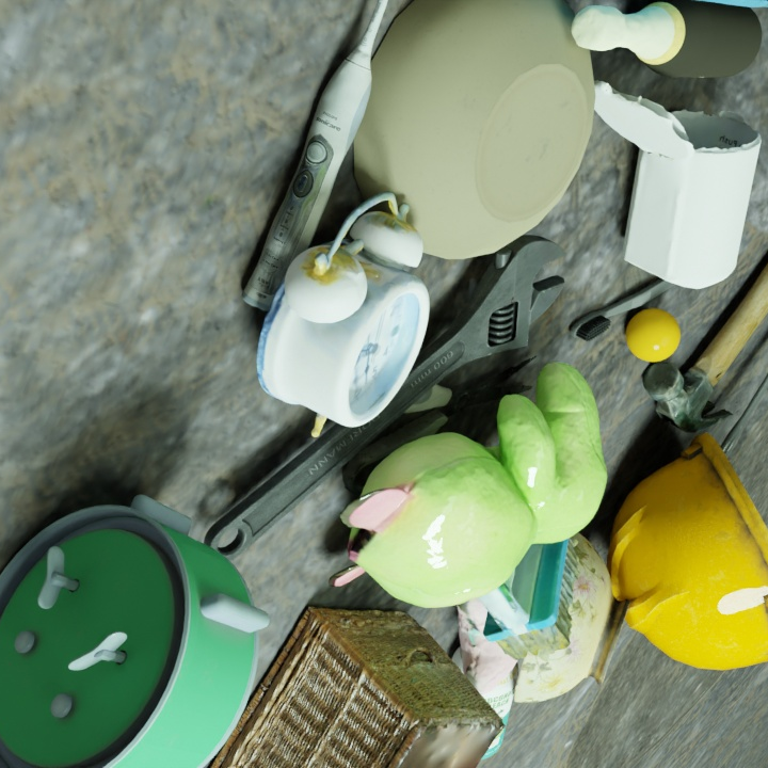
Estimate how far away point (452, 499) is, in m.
0.551
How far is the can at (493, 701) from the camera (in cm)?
80.5
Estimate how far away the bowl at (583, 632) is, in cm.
79.8
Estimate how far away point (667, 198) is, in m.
0.572
